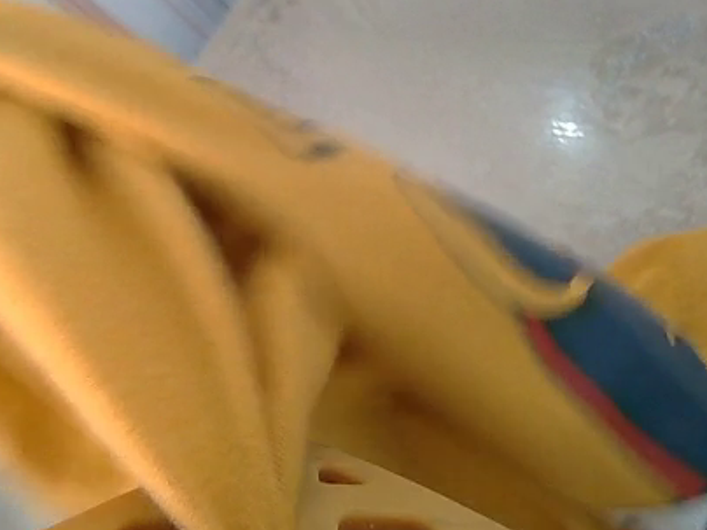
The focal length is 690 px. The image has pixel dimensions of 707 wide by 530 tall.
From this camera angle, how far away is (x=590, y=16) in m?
0.465

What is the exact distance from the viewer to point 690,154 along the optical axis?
38.7 centimetres

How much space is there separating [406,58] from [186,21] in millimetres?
360

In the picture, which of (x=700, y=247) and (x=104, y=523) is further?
(x=700, y=247)

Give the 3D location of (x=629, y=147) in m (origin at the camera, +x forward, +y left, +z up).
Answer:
(0.408, -0.156, 0.067)

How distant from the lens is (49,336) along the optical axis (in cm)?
7.7

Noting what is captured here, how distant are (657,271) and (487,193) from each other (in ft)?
0.402

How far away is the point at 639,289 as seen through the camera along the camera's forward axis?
354mm

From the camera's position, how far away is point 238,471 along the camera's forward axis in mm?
71

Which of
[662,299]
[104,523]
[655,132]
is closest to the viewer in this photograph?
[104,523]

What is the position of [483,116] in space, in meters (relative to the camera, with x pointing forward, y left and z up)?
(0.477, -0.088, 0.102)

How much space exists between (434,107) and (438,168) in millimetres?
55

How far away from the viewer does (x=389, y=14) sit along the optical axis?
58.6 cm

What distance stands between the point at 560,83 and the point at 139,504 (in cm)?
43.7

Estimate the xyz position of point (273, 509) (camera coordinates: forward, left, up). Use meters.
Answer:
(0.072, 0.008, -0.025)

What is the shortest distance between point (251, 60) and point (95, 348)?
0.641m

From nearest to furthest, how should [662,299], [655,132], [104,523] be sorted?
[104,523]
[662,299]
[655,132]

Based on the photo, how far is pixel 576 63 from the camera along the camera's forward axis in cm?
45.5

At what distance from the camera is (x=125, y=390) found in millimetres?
73

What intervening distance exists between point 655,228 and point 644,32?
5.45 inches

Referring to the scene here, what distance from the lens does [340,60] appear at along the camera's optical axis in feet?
1.948

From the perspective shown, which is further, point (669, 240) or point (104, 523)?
point (669, 240)

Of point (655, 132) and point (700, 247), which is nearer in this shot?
point (700, 247)
